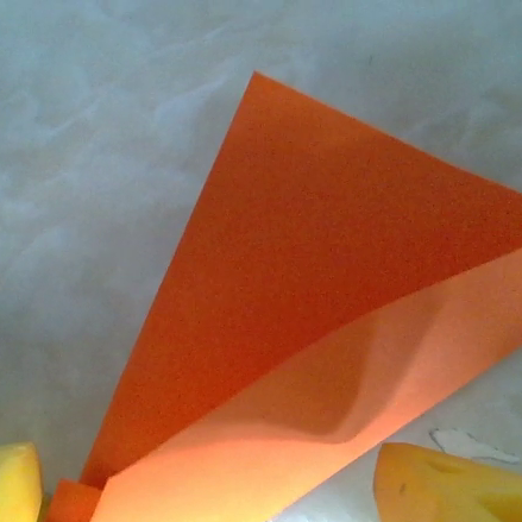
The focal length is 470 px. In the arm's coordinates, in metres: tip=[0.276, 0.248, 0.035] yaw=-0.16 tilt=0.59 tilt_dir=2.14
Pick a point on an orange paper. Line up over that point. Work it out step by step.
Orange paper: pixel (352, 276)
Spot straight below the gripper: (251, 428)
Offset right in the image ≈ 0.027 m
Offset up in the image ≈ 0.038 m
Image right, in the arm's axes = (cos(yaw), sin(yaw)) = (cos(-0.16), sin(-0.16)) = (0.987, -0.159)
Image up, in the arm's axes = (-sin(yaw), cos(yaw)) = (0.159, 0.987)
Move = offset right · image right + offset up · image up = 0.027 · (0.987, -0.159) + 0.038 · (0.159, 0.987) = (0.033, 0.033) m
New position = tip + move = (0.276, 0.248) + (0.033, 0.033) = (0.309, 0.281) m
Length of the move = √(0.033² + 0.033²) = 0.047 m
Lined up already (within 0.02 m)? 0.047 ≥ 0.02, so no
